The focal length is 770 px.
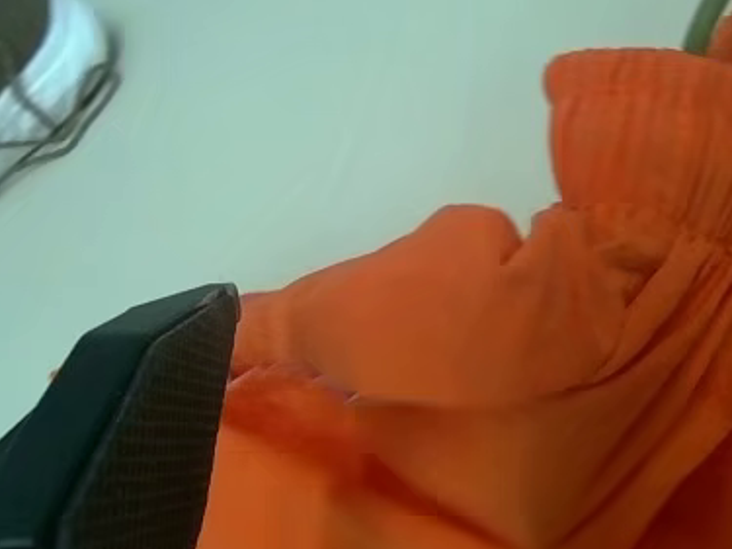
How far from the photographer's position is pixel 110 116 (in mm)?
488

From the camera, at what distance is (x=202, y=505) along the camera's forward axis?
93 mm

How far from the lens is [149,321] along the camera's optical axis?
0.274 feet

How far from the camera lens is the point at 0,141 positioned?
0.490 m

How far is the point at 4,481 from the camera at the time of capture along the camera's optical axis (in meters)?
0.064

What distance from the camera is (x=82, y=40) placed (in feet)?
1.604

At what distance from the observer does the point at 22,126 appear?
49.1cm

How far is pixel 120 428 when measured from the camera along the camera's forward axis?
0.070 m

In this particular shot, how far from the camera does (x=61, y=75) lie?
0.488 m

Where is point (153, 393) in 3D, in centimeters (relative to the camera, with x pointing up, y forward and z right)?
(-1.1, 7.7, -2.0)
